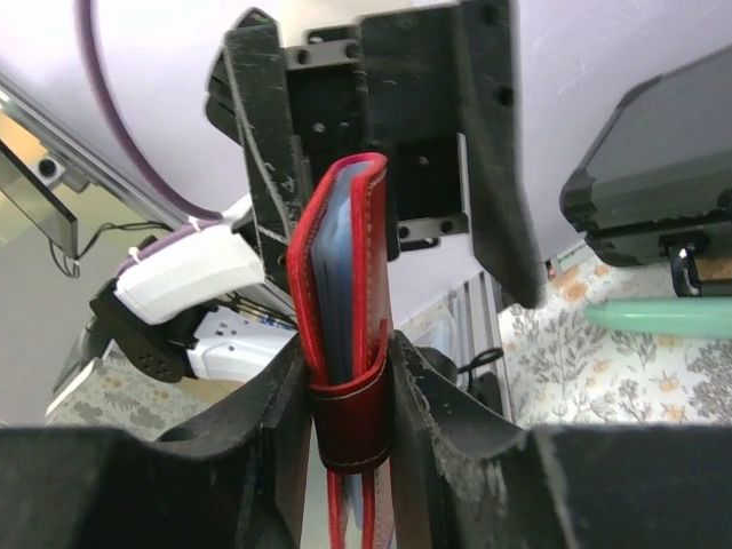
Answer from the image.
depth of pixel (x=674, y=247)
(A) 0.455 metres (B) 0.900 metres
A

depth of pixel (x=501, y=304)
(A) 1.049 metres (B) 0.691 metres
B

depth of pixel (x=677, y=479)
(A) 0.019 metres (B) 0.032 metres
B

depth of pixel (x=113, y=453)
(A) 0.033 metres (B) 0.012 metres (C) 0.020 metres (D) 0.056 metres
A

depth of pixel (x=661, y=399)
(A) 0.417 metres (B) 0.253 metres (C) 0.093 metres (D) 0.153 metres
A

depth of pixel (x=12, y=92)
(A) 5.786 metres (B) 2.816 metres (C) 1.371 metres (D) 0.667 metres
D

